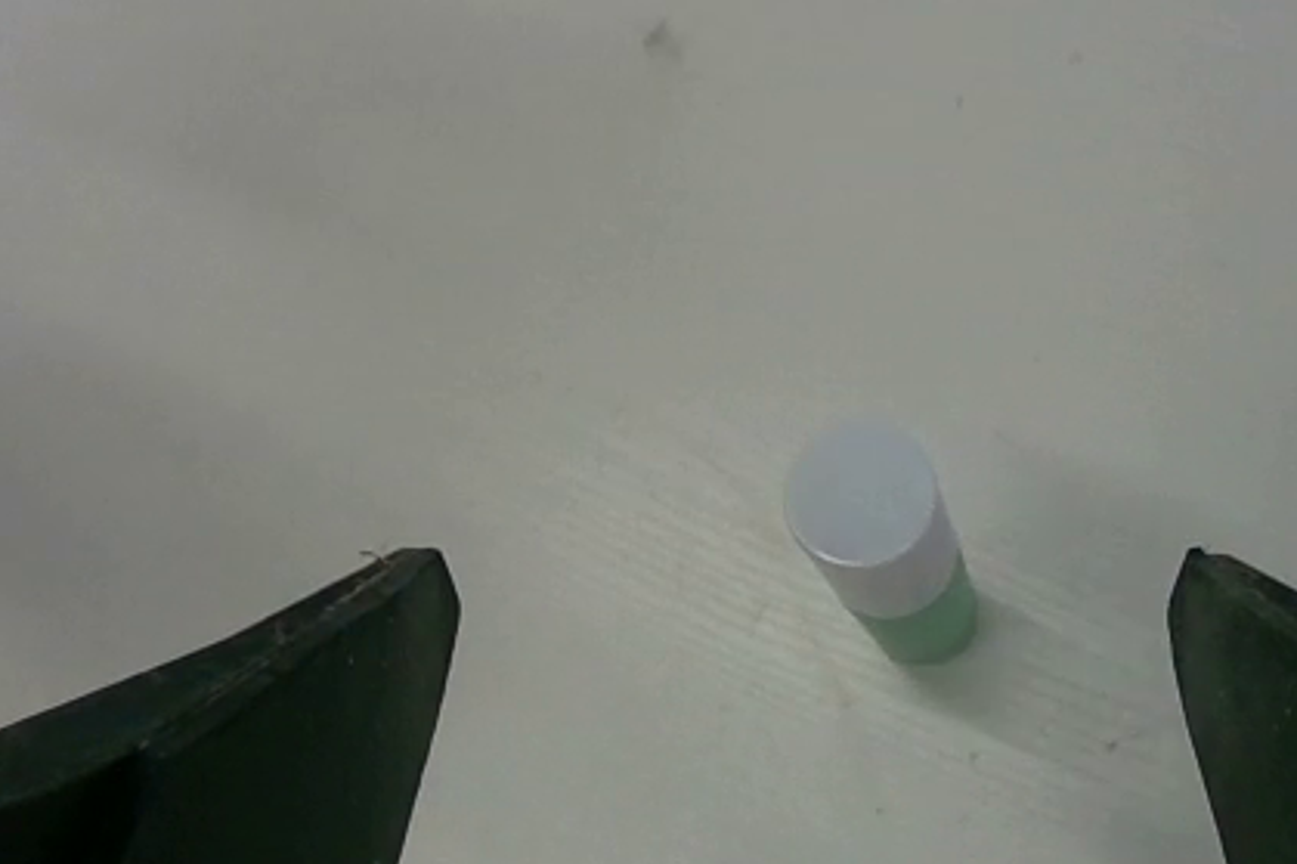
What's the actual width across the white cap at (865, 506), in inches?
1.1 in
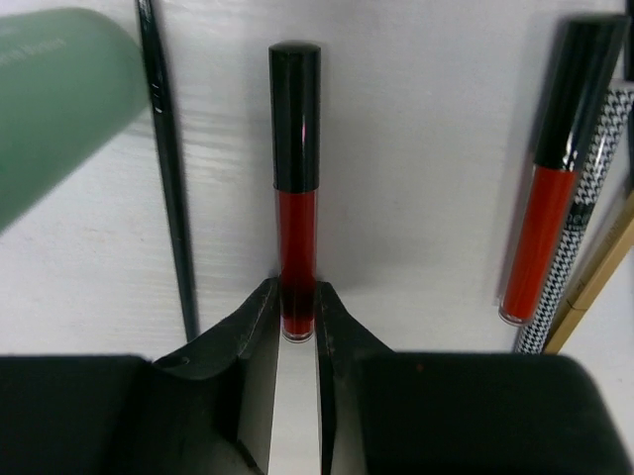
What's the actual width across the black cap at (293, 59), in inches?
0.5 in
